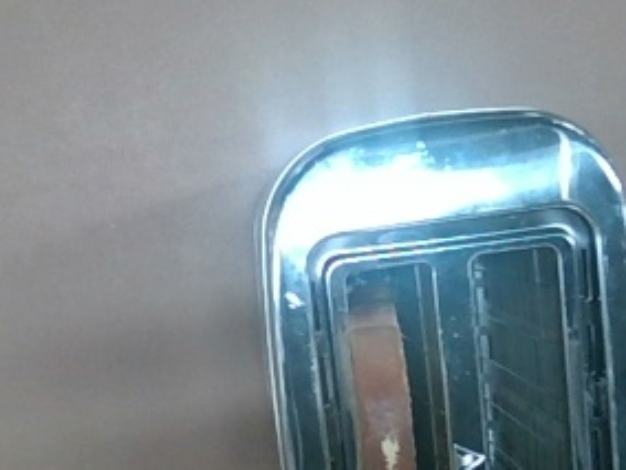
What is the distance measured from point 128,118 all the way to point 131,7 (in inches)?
2.61

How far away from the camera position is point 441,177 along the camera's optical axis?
35.8 centimetres

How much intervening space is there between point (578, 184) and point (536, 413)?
115mm

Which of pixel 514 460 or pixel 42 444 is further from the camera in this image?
pixel 42 444

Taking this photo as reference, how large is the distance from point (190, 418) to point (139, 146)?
0.571 feet

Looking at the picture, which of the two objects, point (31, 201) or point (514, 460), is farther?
point (31, 201)

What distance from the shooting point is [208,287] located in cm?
53.4

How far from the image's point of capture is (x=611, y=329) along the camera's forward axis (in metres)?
0.367

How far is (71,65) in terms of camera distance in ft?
1.718

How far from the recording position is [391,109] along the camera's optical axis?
1.779 ft

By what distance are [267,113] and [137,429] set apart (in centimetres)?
21.5

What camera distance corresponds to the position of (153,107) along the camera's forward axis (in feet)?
1.735

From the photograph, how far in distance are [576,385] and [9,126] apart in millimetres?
359

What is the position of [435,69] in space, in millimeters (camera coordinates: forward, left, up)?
(544, -73, 100)

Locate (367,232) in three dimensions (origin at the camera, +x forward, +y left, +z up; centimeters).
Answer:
(35.6, -2.1, 0.0)

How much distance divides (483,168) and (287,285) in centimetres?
9.2

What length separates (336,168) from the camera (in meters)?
0.357

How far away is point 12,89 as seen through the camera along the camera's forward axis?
0.521 metres

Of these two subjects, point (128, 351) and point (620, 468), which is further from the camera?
point (128, 351)

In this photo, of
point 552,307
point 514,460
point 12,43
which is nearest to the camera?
point 552,307

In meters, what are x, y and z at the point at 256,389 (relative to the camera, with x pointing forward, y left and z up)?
(0.538, 0.036, -0.098)

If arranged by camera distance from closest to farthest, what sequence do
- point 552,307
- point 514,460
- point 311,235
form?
point 311,235
point 552,307
point 514,460

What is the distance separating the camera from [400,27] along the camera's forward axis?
541mm
